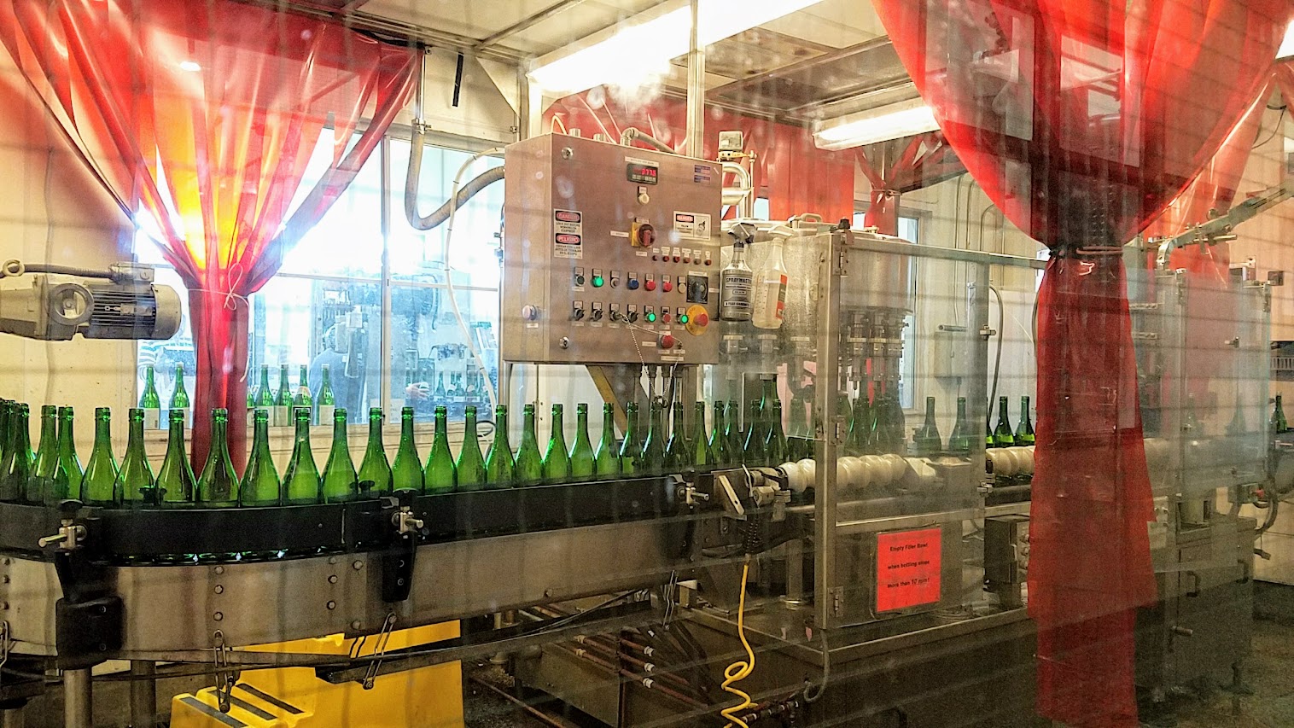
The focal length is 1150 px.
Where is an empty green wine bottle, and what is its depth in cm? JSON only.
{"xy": [100, 463], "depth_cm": 267.4}
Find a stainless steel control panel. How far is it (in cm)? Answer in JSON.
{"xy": [609, 253], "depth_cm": 308.4}
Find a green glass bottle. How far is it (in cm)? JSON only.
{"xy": [47, 461], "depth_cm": 261.7}
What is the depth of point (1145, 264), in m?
3.356
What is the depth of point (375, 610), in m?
2.537
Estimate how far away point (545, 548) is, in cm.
273.3
